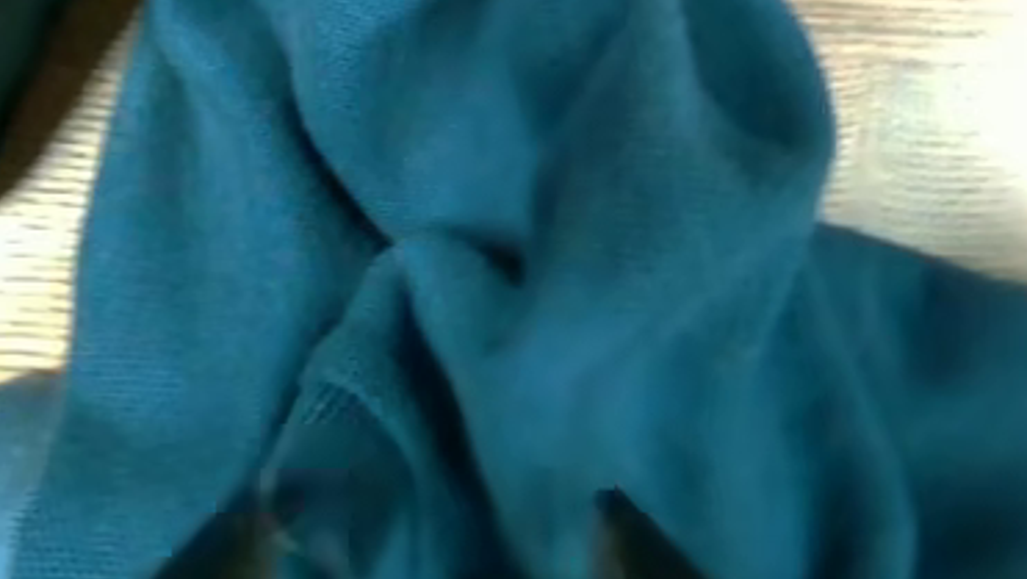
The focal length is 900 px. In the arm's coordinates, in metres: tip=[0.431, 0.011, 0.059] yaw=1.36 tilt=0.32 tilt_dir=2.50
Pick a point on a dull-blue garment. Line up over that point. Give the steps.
Dull-blue garment: at (471, 295)
Where the gripper would land: (402, 421)
Gap right in the picture: about 0.010 m
Gap up in the picture: about 0.016 m
Picture right, in the arm's axes = (cos(yaw), sin(yaw)) = (cos(1.36), sin(1.36)) = (0.209, 0.978)
Picture up, in the arm's axes = (-sin(yaw), cos(yaw)) = (-0.978, 0.209)
Move = gap right * picture right + gap up * picture up = 0.010 * (0.209, 0.978) + 0.016 * (-0.978, 0.209) = (-0.014, 0.013) m
Target = tip + move = (0.431, 0.011) + (-0.014, 0.013) = (0.417, 0.024) m
Length of the move = sqrt((-0.014)^2 + 0.013^2) = 0.019 m
Lined up before moving (within 0.02 m)? 0.019 < 0.02, so yes
